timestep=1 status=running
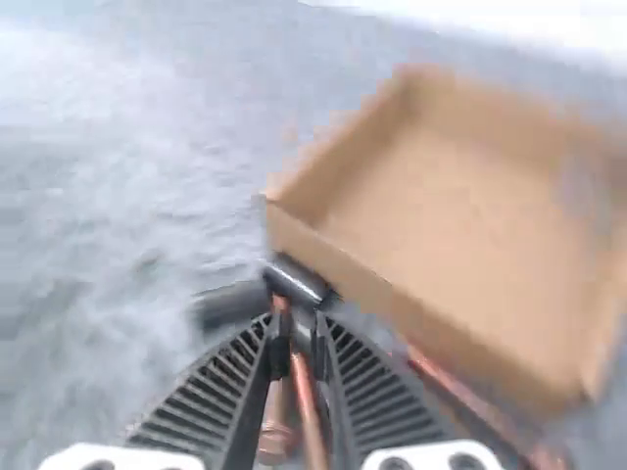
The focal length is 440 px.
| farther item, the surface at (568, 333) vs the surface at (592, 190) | the surface at (592, 190) |
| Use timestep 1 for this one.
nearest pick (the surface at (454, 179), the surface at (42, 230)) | the surface at (42, 230) |
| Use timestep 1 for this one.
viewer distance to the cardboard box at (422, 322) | 7.9 inches |
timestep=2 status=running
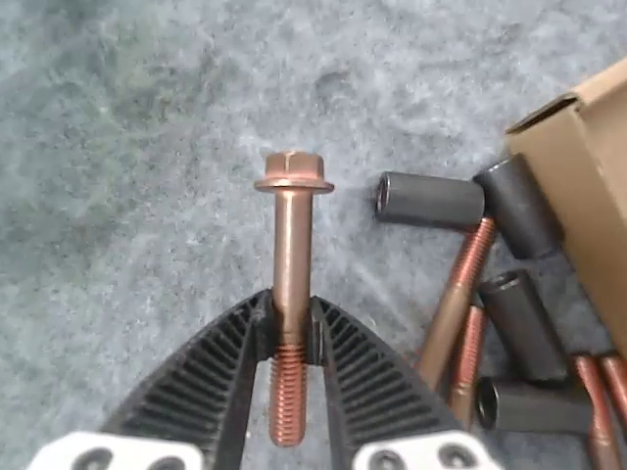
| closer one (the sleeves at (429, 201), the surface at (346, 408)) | the surface at (346, 408) |
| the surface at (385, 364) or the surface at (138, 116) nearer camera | the surface at (385, 364) |
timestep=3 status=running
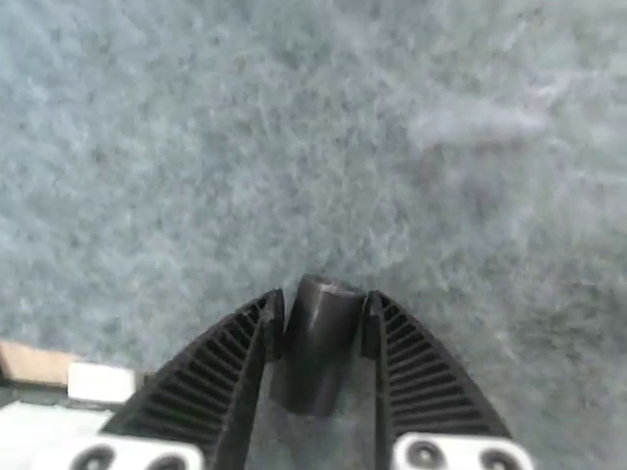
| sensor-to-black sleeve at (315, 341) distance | 4.6 inches |
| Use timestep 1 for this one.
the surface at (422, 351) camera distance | 8.4 inches |
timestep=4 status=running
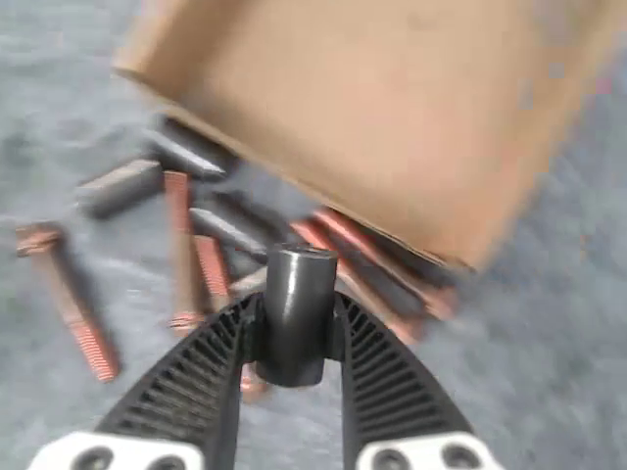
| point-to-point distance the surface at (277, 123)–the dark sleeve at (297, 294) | 4.8 inches |
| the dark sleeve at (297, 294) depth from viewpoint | 4.4 inches |
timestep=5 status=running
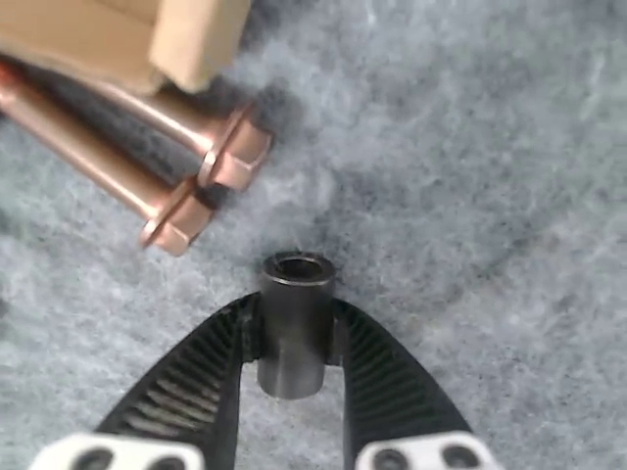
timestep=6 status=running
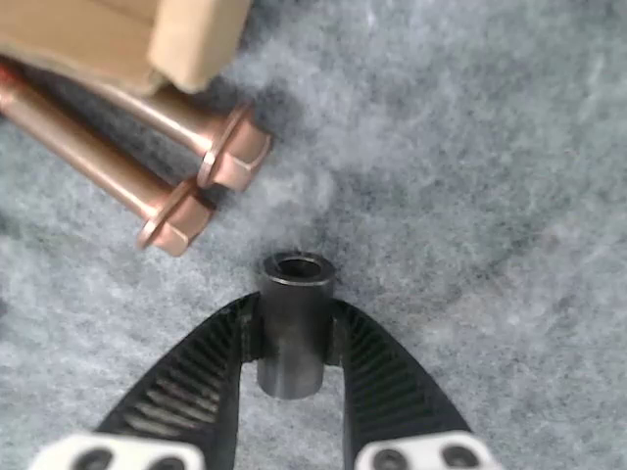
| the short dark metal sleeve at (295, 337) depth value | 4.3 inches |
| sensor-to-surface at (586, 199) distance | 4.3 inches |
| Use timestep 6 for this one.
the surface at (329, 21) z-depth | 3.7 inches |
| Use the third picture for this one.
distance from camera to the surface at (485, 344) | 5.1 inches |
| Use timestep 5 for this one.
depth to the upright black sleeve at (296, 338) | 4.3 inches |
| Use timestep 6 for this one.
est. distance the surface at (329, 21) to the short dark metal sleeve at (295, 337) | 2.8 inches |
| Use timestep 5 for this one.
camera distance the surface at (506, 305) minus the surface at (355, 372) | 0.9 inches |
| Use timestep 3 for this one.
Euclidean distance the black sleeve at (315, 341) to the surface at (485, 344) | 2.0 inches |
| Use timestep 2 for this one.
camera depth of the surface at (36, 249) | 6.3 inches |
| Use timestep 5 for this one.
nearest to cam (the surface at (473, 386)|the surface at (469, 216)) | the surface at (469, 216) |
